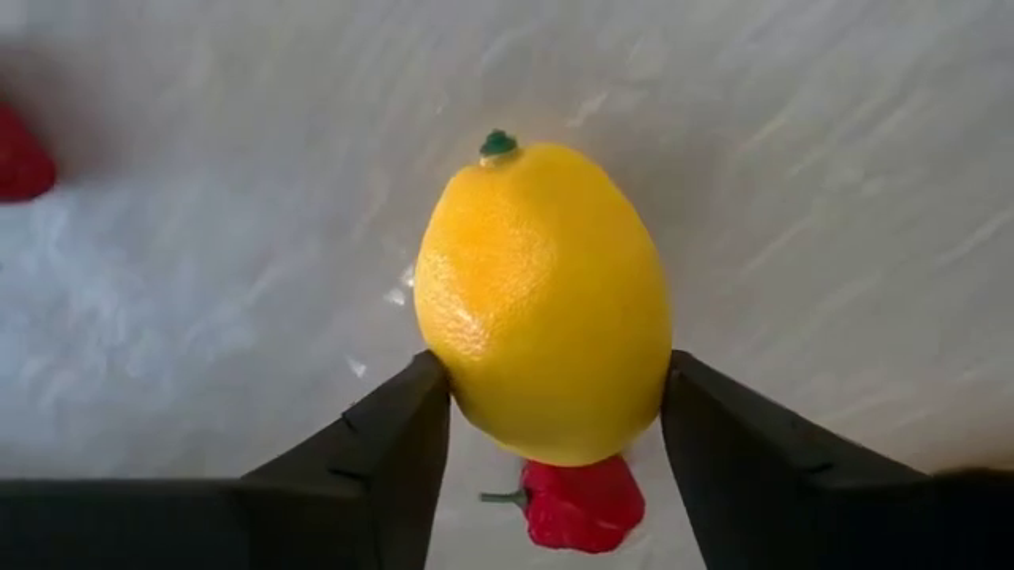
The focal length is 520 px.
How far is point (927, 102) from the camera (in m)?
0.117
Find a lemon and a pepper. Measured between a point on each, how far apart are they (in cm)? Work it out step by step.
Lemon: pixel (544, 306), depth: about 8.7 cm
Pepper: pixel (579, 501), depth: about 14.1 cm
Gap across the image: about 5.7 cm
Depth gap = 14.1 - 8.7 = 5.4 cm
Total distance = sqrt(gap across the image^2 + depth gap^2) = sqrt(5.7^2 + 5.4^2) = 7.9 cm
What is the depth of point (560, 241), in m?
0.087
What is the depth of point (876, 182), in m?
0.125
